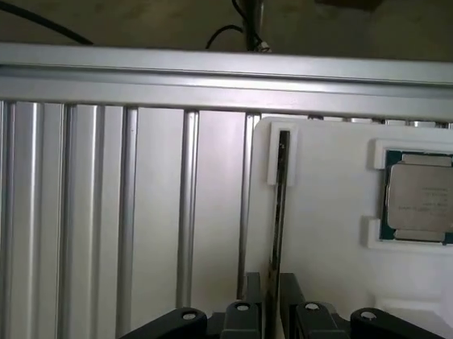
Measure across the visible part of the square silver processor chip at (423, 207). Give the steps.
Real span ≈ 4.4 cm
Edge pixels: (420, 239), (428, 162)
Apparent span = sqrt((428 - 420)^2 + (239 - 162)^2) = 77 px
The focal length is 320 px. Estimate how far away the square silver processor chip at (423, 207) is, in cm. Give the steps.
Distance from the camera = focal length * real span / apparent span = 320 * 4.4 / 77 = 18.3 cm
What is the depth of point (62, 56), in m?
0.203
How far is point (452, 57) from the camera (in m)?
1.030
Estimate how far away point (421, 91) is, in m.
0.200
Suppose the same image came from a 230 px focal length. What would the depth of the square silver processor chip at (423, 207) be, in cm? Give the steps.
Distance from the camera = focal length * real span / apparent span = 230 * 4.4 / 77 = 13.1 cm
